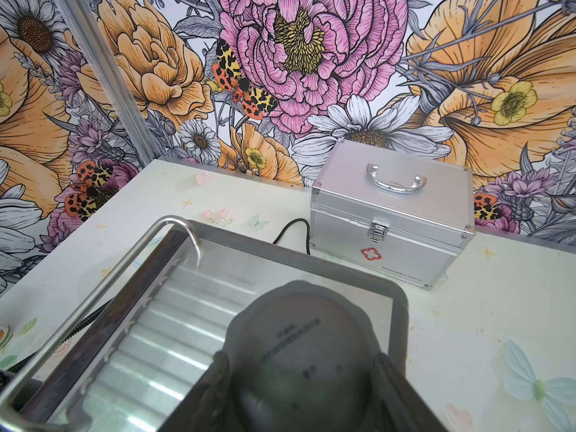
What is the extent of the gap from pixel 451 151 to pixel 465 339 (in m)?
0.337

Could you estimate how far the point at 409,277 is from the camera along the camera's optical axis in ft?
1.475

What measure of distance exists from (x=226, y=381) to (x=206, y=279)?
0.353ft

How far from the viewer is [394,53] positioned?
1.372 ft

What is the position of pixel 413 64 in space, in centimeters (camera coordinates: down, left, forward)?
(-24.4, -21.9, 41.8)

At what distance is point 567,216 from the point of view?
0.478 meters

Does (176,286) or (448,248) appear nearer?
(176,286)

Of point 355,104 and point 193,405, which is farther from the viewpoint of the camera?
point 355,104

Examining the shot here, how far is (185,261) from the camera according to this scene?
196 mm

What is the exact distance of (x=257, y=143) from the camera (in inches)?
25.01

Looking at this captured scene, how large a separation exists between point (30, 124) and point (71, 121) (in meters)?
0.071

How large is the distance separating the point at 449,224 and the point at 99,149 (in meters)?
0.795

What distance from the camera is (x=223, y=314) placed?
0.167 metres

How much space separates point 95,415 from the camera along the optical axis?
0.447 feet

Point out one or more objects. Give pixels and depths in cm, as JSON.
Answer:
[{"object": "silver aluminium case", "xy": [392, 224], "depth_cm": 39.0}, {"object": "grey dome cap", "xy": [299, 337], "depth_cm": 9.5}, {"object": "ribbed top tray", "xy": [171, 337], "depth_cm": 16.1}]

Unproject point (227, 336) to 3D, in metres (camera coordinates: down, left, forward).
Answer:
(0.051, 0.027, 0.110)

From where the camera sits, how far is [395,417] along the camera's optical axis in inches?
2.65

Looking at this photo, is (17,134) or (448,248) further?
(17,134)
